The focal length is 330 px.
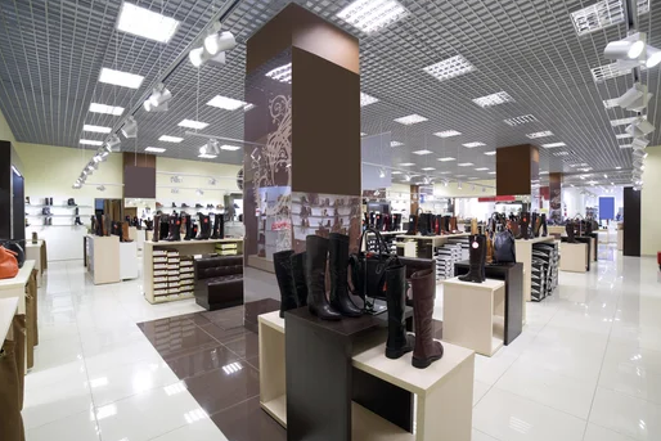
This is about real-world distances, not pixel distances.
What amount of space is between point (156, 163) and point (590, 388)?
46.3 ft

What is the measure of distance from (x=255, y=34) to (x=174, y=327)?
3865mm

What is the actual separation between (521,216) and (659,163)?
994 cm

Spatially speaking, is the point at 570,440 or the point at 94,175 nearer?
the point at 570,440

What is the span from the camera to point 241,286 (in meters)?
5.35

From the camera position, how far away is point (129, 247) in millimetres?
7459

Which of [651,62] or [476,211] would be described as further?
[476,211]

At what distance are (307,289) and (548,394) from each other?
2.21 m

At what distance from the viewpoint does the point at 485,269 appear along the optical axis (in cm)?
392

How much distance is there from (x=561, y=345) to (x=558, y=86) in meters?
4.76

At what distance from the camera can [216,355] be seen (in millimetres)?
3446

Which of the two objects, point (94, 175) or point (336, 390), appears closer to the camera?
point (336, 390)

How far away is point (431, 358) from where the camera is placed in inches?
64.0

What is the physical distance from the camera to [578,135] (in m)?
9.53

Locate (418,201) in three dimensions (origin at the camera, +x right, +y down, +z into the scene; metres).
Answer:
(4.39, -0.97, 16.39)

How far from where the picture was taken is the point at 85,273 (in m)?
8.42

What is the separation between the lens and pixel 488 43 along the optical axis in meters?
4.56

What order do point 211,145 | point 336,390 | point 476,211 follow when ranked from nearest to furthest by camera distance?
point 336,390 → point 211,145 → point 476,211

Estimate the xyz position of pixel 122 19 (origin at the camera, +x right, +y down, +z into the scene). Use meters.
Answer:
(-2.54, -2.46, 3.90)

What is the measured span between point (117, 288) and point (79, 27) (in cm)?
473

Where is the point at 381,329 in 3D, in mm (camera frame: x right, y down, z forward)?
(286, 619, 1854)

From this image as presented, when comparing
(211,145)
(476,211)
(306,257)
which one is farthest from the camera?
(476,211)

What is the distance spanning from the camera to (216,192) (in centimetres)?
1462
